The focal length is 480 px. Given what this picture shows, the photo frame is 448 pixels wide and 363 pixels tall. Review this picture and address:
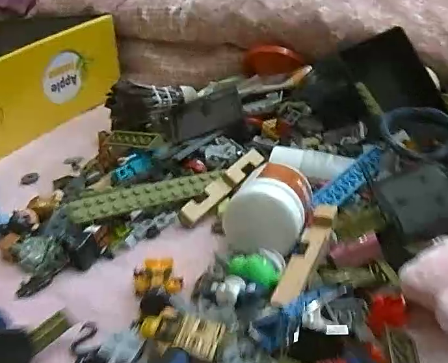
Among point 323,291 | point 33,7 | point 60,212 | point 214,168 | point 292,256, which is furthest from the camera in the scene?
point 33,7

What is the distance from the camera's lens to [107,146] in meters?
0.38

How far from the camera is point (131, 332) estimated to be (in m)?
0.21

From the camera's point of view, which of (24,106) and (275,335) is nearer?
(275,335)

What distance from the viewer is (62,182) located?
1.174ft

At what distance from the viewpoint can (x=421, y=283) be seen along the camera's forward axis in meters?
0.19

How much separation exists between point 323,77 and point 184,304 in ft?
0.78

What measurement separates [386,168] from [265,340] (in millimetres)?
162

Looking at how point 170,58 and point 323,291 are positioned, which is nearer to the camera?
point 323,291

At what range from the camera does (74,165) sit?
0.39 m

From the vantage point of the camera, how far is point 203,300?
0.736 ft

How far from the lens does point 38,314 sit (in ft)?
0.77

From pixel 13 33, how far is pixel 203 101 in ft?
1.30

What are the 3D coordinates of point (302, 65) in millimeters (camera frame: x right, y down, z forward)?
(72, -111, 448)

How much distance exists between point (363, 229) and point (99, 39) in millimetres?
372

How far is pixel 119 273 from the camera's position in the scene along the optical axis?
25.9 centimetres

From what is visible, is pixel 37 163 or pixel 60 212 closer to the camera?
pixel 60 212

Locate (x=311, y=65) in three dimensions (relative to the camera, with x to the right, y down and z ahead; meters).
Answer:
(0.081, -0.112, 0.449)

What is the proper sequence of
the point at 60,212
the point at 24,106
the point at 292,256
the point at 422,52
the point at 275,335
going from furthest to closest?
1. the point at 24,106
2. the point at 422,52
3. the point at 60,212
4. the point at 292,256
5. the point at 275,335

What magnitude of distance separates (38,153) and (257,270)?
0.29 meters

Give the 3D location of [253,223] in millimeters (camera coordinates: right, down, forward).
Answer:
(15, 21, 250)

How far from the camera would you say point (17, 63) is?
427 mm

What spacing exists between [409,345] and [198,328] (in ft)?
0.29
